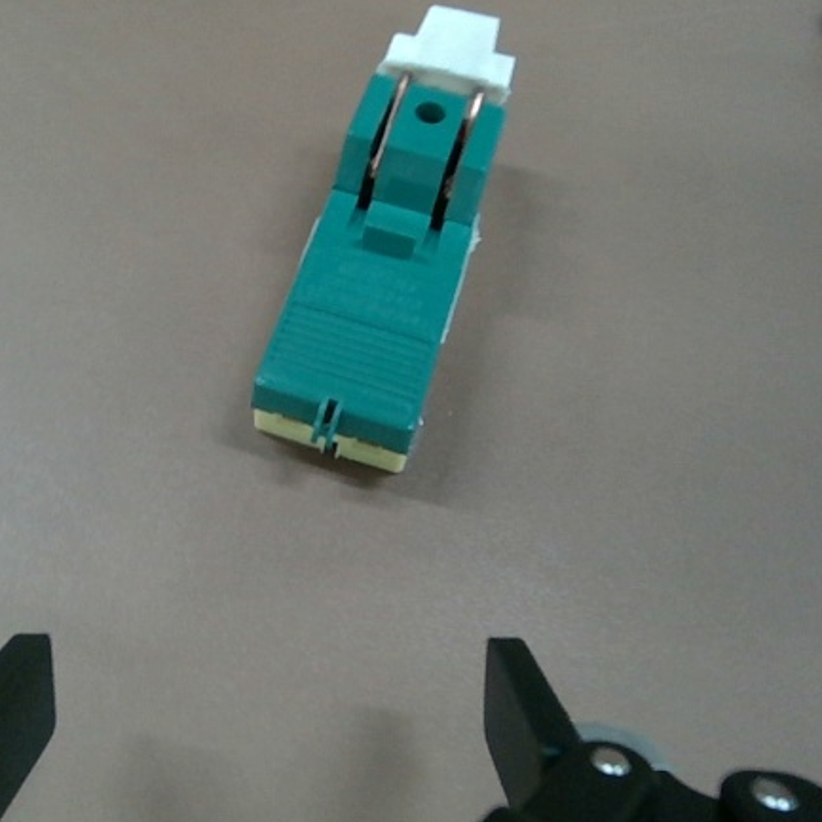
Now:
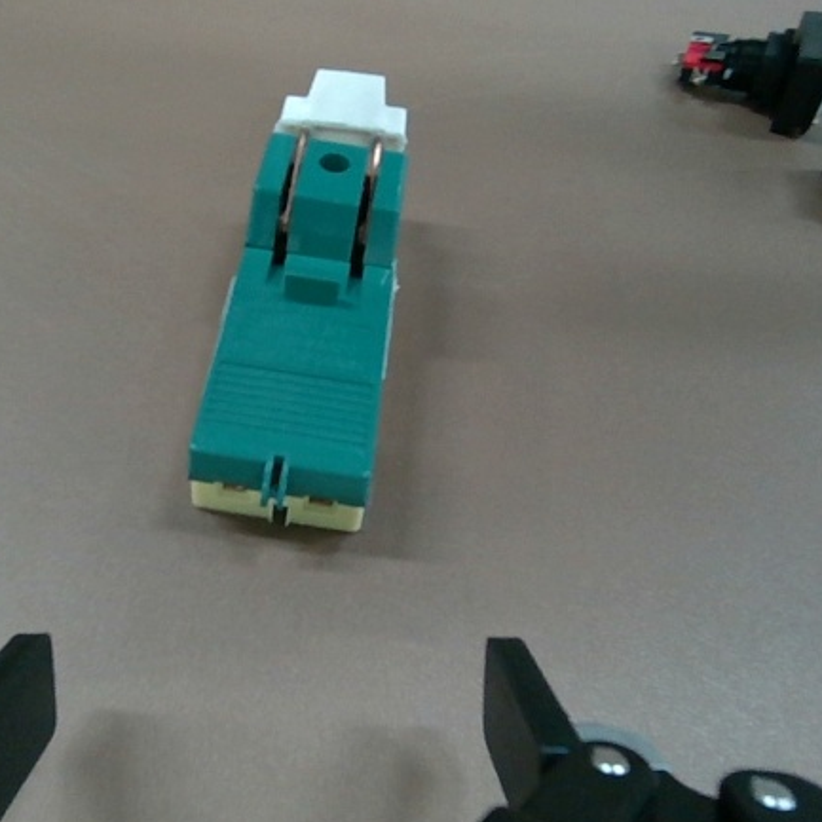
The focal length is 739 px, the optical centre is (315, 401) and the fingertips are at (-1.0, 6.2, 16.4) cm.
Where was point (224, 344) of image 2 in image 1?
[299, 286]
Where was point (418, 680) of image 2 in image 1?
[432, 613]
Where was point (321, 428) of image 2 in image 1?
[376, 379]
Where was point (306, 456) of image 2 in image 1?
[358, 403]
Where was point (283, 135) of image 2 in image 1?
[385, 77]
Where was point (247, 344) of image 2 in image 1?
[320, 288]
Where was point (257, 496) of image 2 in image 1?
[310, 431]
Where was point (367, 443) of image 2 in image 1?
[417, 398]
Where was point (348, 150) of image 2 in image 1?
[446, 100]
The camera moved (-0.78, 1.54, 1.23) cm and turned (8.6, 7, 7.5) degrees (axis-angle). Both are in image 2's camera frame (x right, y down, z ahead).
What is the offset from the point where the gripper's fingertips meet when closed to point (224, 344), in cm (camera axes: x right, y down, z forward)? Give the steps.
Match in image 1: (299, 286)
Lens distortion: small
Corrected for the turn = (299, 286) rotated by (-8.6, -7, -7.5) degrees = (201, 406)
Shift in y = 406 − 344 = 62 px
Pixels from centre = 406 − 401 = 5 px
Depth = (focal length × move down − pixels from centre × move ahead) ÷ shift = (739 × 1.54 − 5 × 1.23) ÷ 62 = (1138.06 − 6.15) ÷ 62 = 1131.91 ÷ 62 = 18.3 cm
Right of the camera = (x − centre x) × depth ÷ focal length = (224 − 315) × 18.3 ÷ 739 = -2.3 cm
Down from the camera = (y − centre y) × depth ÷ focal length = (344 − 401) × 18.3 ÷ 739 = -1.4 cm
Offset = (right, down, depth) − fingertips = (-2.3, -1.4, 18.3) − (-1.0, 6.2, 16.4) = (-1.3, -7.6, 1.9) cm
Between the fingers? no
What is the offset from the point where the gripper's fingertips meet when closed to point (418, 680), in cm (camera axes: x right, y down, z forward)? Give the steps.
Match in image 1: (432, 613)
Lens distortion: small
Corrected for the turn = (432, 613) rotated by (-8.6, -7, -7.5) degrees = (380, 723)
Shift in y = 723 − 680 = 43 px
Pixels from centre = 723 − 401 = 322 px
Depth = (focal length × move down − pixels from centre × move ahead) ÷ shift = (739 × 1.54 − 322 × 1.23) ÷ 43 = (1138.06 − 396.06) ÷ 43 = 742 ÷ 43 = 17.3 cm
Right of the camera = (x − centre x) × depth ÷ focal length = (418 − 315) × 17.3 ÷ 739 = 2.4 cm
Down from the camera = (y − centre y) × depth ÷ focal length = (680 − 401) × 17.3 ÷ 739 = 6.5 cm
Offset = (right, down, depth) − fingertips = (2.4, 6.5, 17.3) − (-1.0, 6.2, 16.4) = (3.4, 0.3, 0.9) cm
Between the fingers? maybe
